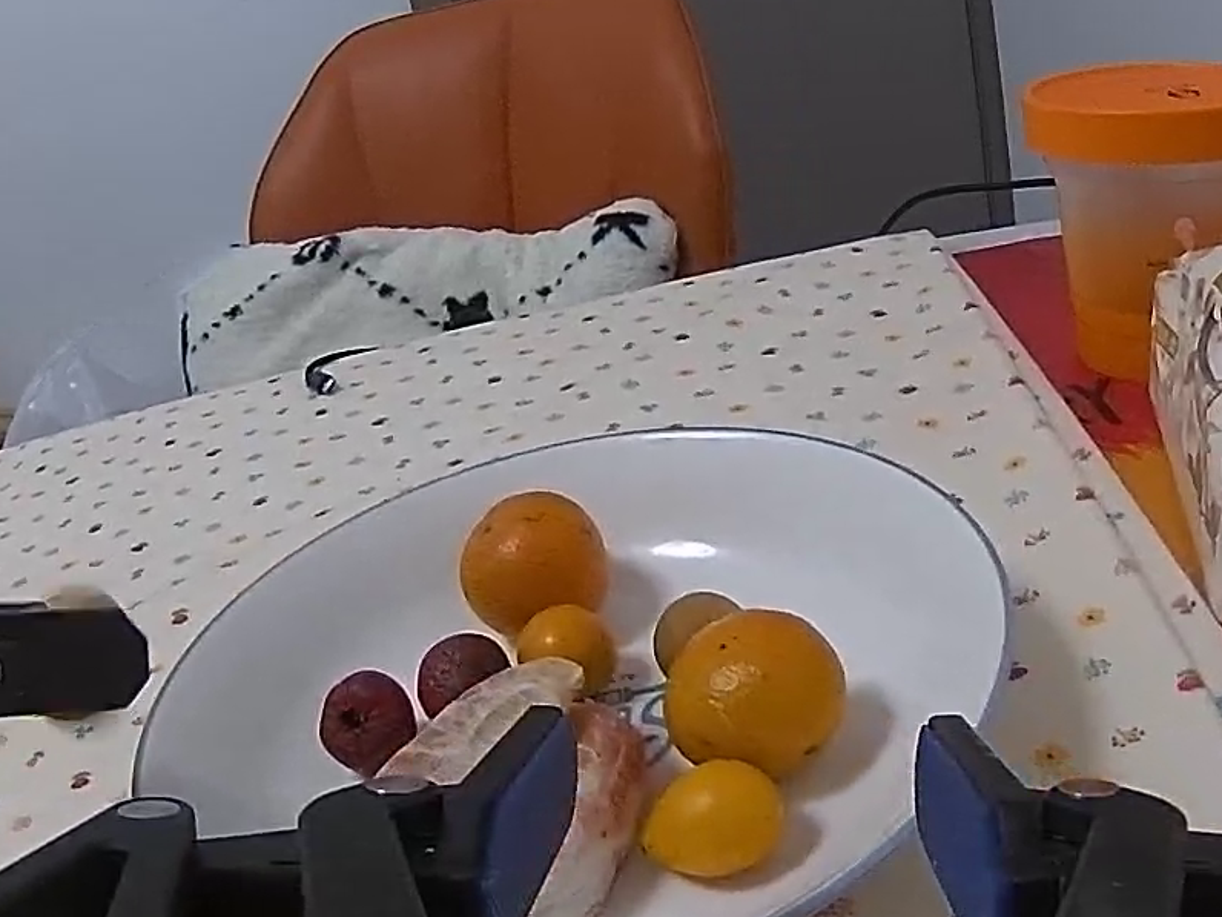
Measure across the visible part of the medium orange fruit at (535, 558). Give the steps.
Physical span: about 4.0 cm
Endpoints: (459, 584), (600, 537)
Apparent span = sqrt((600 - 459)^2 + (584 - 537)^2) = 149 px
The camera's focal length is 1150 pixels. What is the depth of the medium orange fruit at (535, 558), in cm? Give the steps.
Depth = focal length * physical span / apparent span = 1150 * 4.0 / 149 = 30.9 cm
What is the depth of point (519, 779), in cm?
10.9
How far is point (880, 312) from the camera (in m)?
0.507
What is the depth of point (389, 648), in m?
0.309
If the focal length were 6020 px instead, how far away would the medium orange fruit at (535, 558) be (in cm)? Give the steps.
Depth = focal length * physical span / apparent span = 6020 * 4.0 / 149 = 161.6 cm
